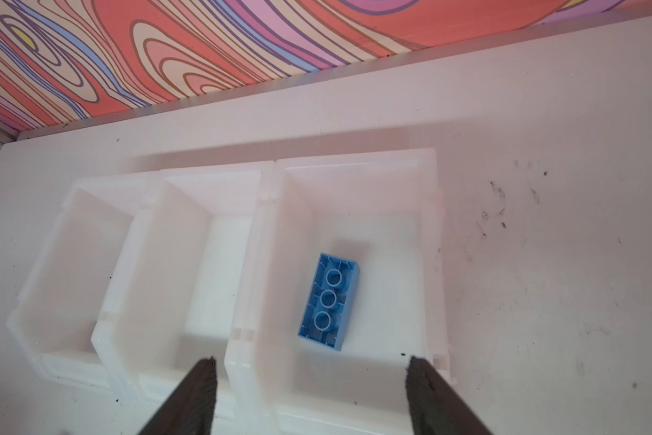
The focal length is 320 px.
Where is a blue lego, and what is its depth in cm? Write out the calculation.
Location: (326, 318)
Edge pixels: (309, 295), (351, 307)
Size in the image = sqrt((351 - 309)^2 + (307 - 295)^2) = 44 px
Real size ≈ 3.5 cm
Distance from the camera = focal length * real size / size in the image = 320 * 3.5 / 44 = 25.5 cm
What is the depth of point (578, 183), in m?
0.248
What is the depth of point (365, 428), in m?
0.188
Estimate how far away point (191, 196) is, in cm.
30.6
